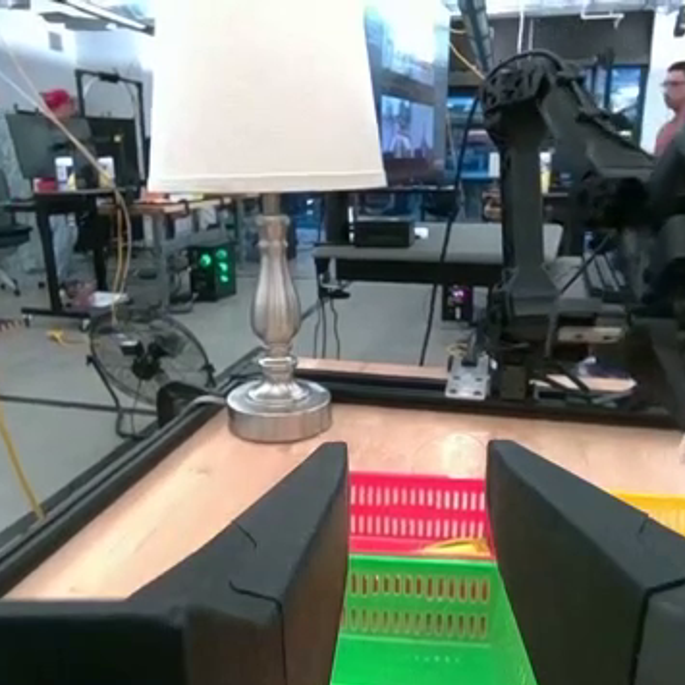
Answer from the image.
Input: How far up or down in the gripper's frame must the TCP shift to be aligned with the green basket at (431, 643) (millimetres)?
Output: Down 258 millimetres.
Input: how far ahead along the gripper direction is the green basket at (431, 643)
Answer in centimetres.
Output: 22 centimetres.
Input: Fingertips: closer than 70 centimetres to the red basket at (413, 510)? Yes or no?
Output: Yes.
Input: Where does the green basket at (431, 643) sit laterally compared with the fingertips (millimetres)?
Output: Right 40 millimetres.
